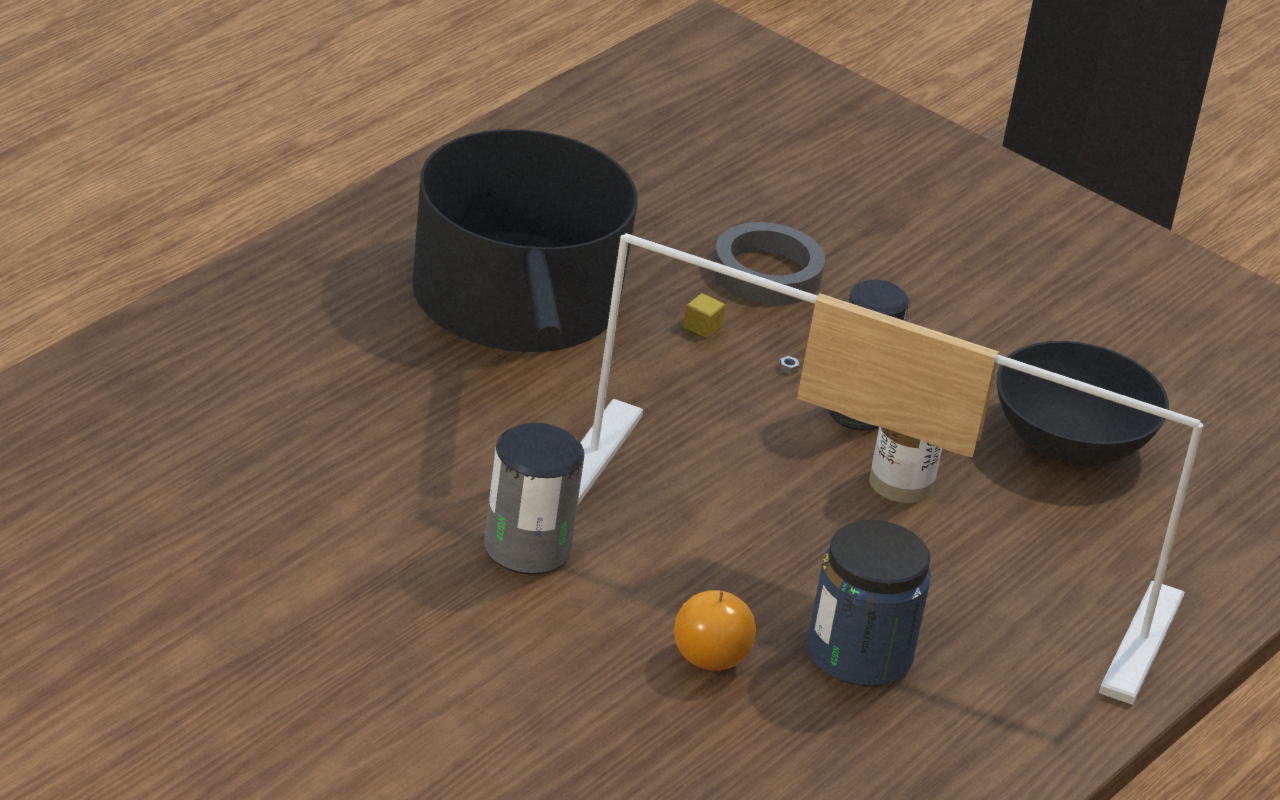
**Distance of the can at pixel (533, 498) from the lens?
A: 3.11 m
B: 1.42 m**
A

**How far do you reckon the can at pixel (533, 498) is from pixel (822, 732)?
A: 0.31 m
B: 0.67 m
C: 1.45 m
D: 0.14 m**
A

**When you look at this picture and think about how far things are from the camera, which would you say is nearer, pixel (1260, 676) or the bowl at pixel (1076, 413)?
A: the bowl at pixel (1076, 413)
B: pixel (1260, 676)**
A

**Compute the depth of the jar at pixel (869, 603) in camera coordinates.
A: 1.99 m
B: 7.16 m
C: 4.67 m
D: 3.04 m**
D

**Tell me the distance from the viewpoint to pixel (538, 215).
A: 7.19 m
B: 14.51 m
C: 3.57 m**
C

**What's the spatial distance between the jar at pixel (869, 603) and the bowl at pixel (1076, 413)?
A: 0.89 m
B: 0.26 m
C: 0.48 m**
C

